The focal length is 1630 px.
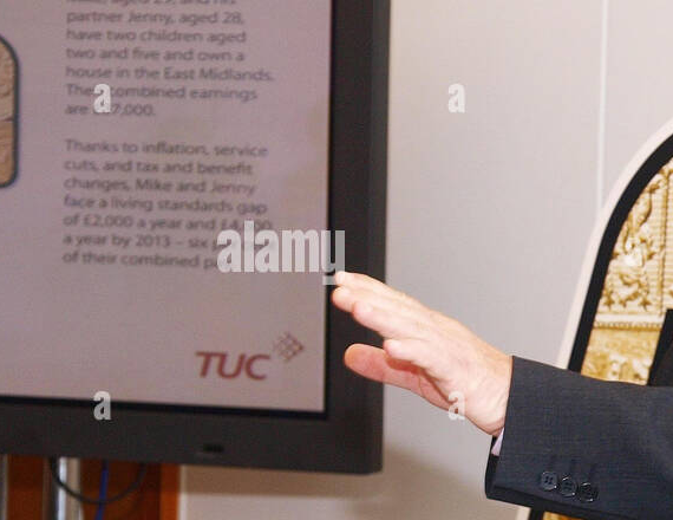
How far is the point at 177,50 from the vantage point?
2903mm

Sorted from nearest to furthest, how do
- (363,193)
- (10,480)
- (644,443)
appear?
(644,443)
(363,193)
(10,480)

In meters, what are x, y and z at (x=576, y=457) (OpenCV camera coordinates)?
(0.23, 0.19, 1.59)

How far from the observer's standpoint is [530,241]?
119 inches

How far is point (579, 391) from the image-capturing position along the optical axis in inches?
63.1

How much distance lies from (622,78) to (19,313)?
1.15 m

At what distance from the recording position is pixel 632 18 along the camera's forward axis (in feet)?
9.49

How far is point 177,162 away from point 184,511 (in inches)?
34.6

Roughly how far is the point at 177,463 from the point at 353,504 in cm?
45

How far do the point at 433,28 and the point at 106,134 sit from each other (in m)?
0.68

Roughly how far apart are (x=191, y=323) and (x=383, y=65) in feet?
1.84

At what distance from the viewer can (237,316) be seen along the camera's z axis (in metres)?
2.86

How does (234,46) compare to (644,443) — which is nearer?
(644,443)

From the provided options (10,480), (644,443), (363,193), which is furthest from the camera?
(10,480)

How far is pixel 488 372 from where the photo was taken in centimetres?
157

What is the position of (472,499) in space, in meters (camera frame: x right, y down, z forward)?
(0.26, 0.45, 3.06)

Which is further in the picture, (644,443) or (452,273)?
(452,273)

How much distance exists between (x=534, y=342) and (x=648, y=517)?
1.43m

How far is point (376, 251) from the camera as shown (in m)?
2.80

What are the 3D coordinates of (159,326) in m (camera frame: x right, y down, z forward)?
(-0.31, 0.12, 2.89)

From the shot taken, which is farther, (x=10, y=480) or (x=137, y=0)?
(x=10, y=480)

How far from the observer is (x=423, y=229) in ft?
10.4

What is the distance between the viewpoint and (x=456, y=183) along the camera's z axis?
312 cm
